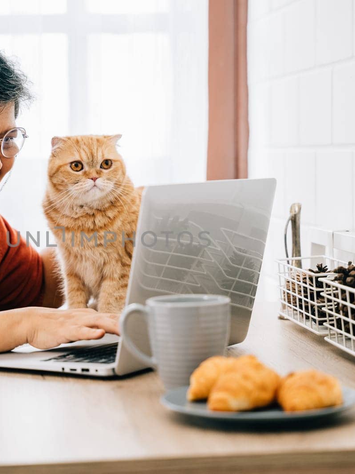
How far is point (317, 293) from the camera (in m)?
1.124
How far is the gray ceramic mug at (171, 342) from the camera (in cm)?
75.7
